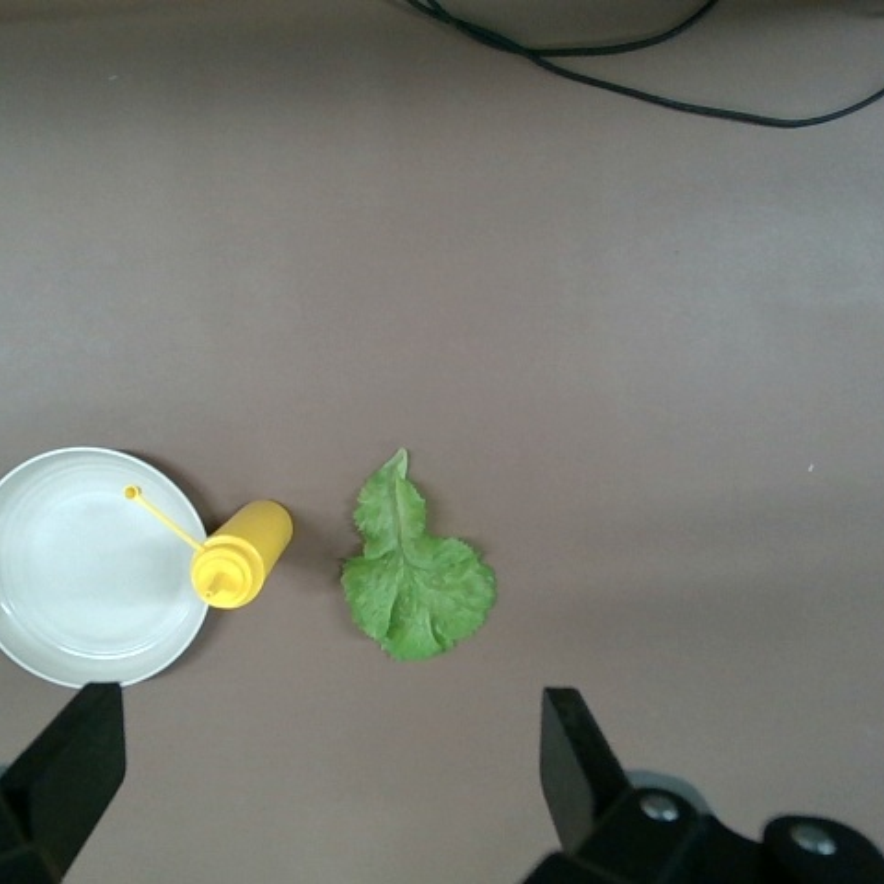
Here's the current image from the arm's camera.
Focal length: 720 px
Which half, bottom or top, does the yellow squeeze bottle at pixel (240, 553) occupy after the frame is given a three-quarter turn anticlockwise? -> top
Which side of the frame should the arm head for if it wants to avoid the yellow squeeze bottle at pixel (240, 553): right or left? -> right
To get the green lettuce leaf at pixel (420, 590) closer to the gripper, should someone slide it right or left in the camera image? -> left
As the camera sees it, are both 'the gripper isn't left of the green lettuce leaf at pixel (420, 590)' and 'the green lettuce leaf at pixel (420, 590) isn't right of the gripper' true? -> no
